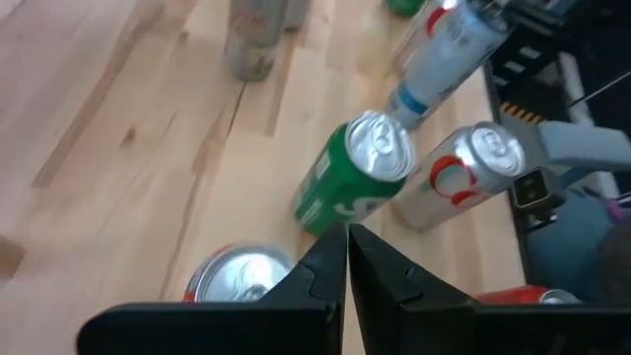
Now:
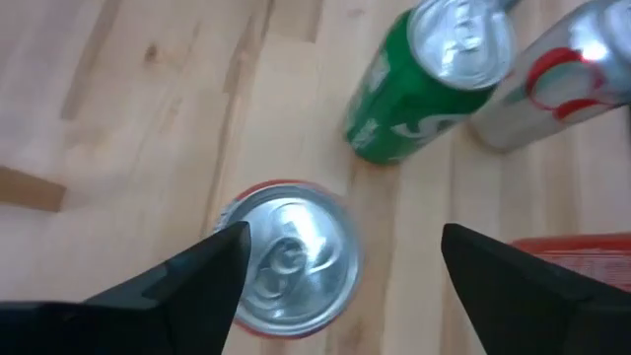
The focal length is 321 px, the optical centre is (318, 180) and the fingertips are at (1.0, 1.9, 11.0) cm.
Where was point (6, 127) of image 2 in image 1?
out of view
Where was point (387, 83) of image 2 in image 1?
[329, 173]
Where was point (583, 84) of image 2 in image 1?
[465, 181]
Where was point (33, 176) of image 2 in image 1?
out of view
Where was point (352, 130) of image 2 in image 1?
[301, 208]
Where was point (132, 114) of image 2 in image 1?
[105, 187]
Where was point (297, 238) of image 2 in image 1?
[261, 284]
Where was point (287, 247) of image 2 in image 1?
[253, 290]
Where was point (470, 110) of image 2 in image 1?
[390, 196]
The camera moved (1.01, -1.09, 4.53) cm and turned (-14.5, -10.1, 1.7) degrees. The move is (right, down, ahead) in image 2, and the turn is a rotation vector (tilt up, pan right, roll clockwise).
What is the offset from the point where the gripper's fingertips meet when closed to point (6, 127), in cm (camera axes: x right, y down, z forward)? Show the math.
Match in image 1: out of view, so can't triangulate
Estimated depth ~ 22.0 cm
Right of the camera ~ -21.7 cm
Down from the camera ~ -3.7 cm
From the fingertips = (right, down, depth) - fingertips = (-21.7, -3.7, 22.0) - (1.0, 1.9, 11.0) = (-22.7, -5.6, 11.0) cm
Is that point where the fingertips would close? no
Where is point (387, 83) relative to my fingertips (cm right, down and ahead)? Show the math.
Match in image 1: (329, 173)
Lens distortion: small
Without the rotation = (329, 173) rotated by (14.5, 10.1, -1.7) degrees = (387, 87)
Shift in y = 87 - 83 = 4 px, too small to triangulate
Estimated depth ~ 16.6 cm
Right of the camera = (x - centre x) * depth / focal length = (387 - 318) * 16.6 / 321 = 3.6 cm
Down from the camera = (y - centre y) * depth / focal length = (83 - 180) * 16.6 / 321 = -5.0 cm
From the fingertips = (right, down, depth) - fingertips = (3.6, -5.0, 16.6) - (1.0, 1.9, 11.0) = (2.6, -6.9, 5.6) cm
Is that point where the fingertips would close? no
